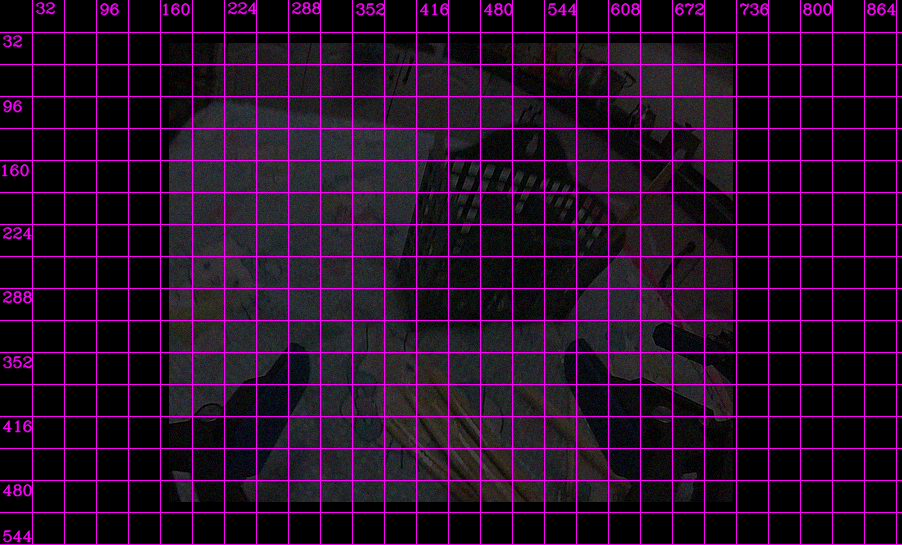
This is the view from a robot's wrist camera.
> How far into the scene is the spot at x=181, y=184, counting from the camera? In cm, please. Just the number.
26.0
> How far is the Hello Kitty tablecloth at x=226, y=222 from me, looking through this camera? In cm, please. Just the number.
25.2
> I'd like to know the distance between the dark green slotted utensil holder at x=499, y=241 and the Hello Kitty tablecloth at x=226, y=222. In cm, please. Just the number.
25.5
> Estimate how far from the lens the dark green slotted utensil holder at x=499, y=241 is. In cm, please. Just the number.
21.4
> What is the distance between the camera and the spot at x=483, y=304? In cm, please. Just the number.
26.6
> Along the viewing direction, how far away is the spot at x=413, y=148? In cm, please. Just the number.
52.0
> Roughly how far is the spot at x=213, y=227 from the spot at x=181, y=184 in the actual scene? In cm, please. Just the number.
10.5
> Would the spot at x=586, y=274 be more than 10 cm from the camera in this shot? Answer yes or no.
Yes.
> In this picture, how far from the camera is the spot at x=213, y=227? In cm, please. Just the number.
24.1
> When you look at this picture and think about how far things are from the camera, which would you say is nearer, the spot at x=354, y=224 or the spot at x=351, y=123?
spot at x=354, y=224
